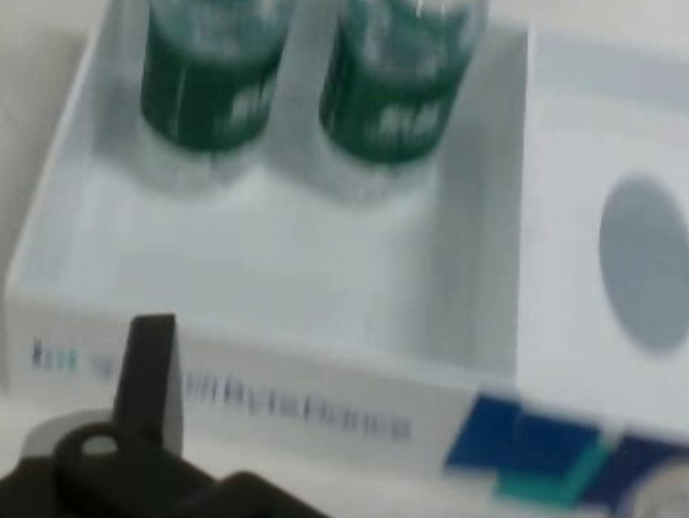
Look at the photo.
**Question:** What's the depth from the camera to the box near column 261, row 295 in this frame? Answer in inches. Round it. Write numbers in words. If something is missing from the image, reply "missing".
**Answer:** twenty-two inches

